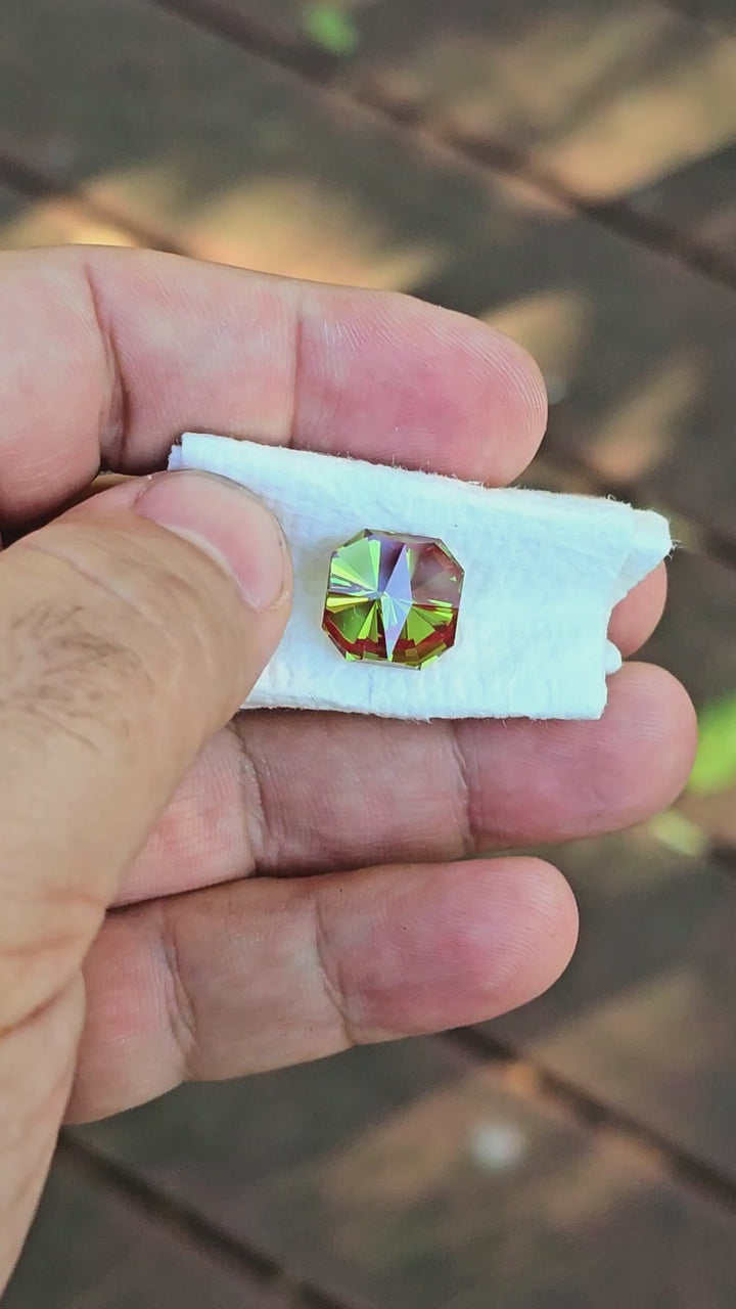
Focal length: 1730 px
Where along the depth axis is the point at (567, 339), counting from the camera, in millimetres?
190 mm
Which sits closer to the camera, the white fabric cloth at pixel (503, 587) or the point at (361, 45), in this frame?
the white fabric cloth at pixel (503, 587)
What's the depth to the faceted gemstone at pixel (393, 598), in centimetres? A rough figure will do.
15 cm
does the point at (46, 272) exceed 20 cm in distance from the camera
no
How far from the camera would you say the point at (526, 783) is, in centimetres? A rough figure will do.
17 cm
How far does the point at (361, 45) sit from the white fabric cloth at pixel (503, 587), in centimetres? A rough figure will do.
7 cm
